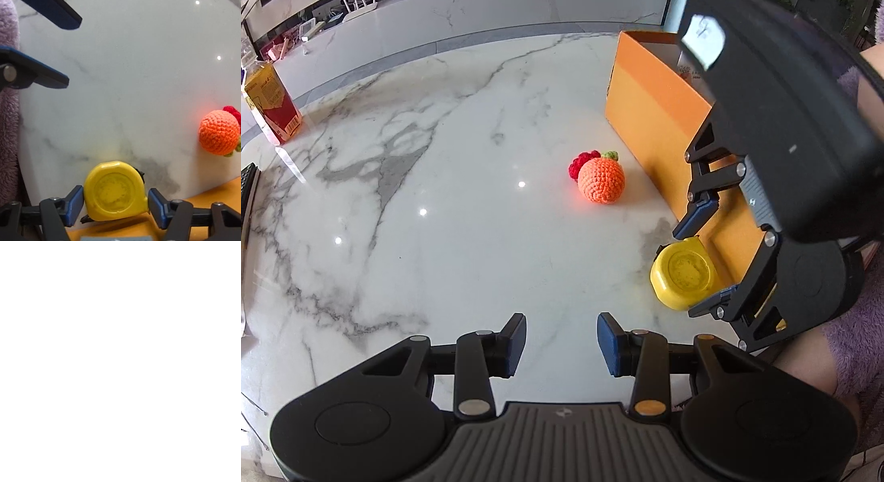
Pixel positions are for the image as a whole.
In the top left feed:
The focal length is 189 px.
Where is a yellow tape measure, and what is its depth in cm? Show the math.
Location: (115, 191)
Endpoints: (84, 196), (144, 184)
Apparent span = √((144 − 84)² + (196 − 184)²) = 61 px
True span ≈ 4.3 cm
Depth = focal length × true span / apparent span = 189 × 4.3 / 61 = 13.3 cm
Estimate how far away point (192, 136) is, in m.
0.179
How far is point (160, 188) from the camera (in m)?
0.183
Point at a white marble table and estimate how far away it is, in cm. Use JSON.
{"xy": [145, 65], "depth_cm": 17.0}
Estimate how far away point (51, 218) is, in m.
0.076
